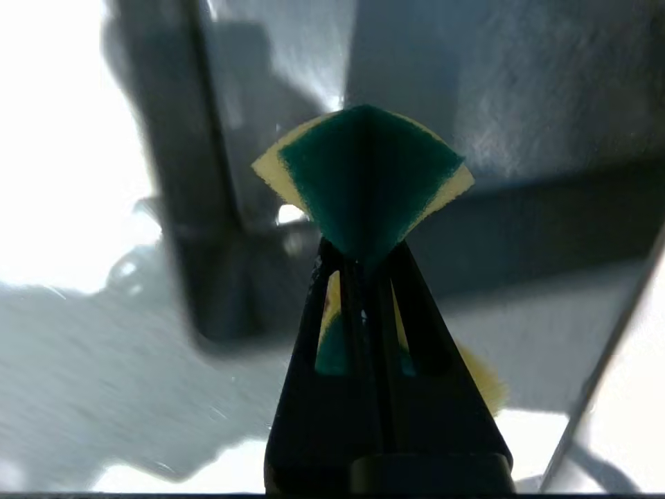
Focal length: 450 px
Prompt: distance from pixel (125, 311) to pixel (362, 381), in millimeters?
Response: around 132 millimetres

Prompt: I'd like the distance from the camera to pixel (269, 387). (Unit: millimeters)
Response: around 197 millimetres

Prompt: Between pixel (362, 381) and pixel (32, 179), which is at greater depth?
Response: pixel (32, 179)

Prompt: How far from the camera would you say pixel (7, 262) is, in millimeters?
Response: around 166 millimetres

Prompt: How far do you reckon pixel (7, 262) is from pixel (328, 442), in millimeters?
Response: around 157 millimetres

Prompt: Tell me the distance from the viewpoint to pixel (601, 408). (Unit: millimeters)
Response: around 235 millimetres

